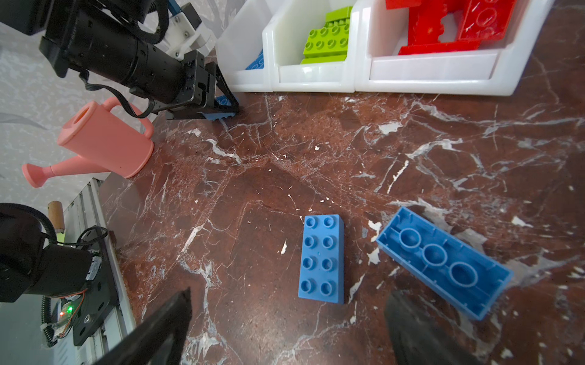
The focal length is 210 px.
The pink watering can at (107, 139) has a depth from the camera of 38.6 cm.
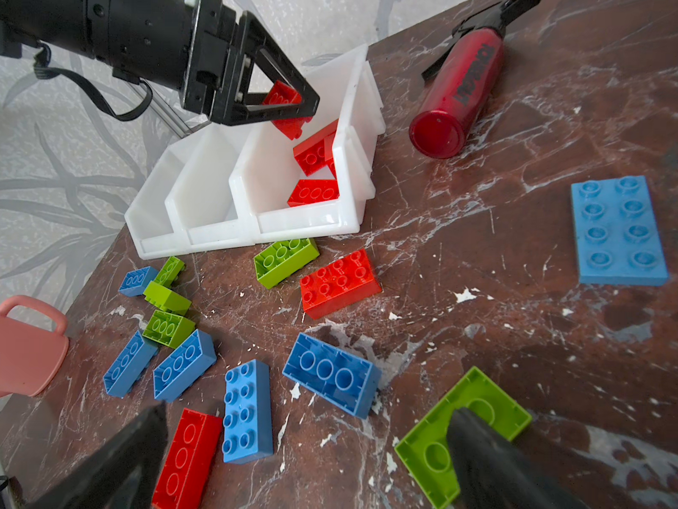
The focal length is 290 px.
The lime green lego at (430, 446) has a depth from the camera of 16.5 cm.
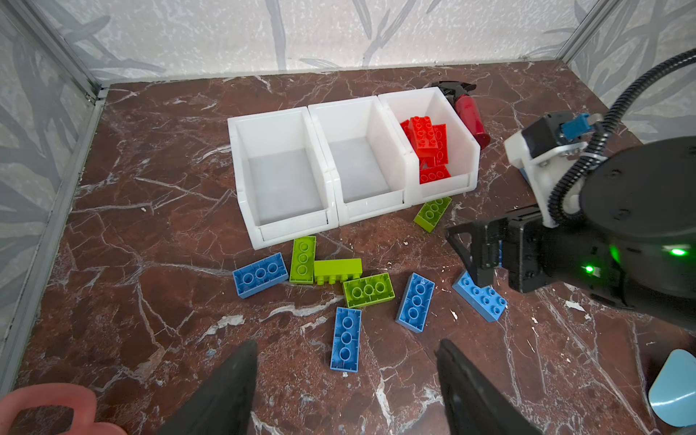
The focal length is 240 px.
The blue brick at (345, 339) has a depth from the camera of 30.1 cm.
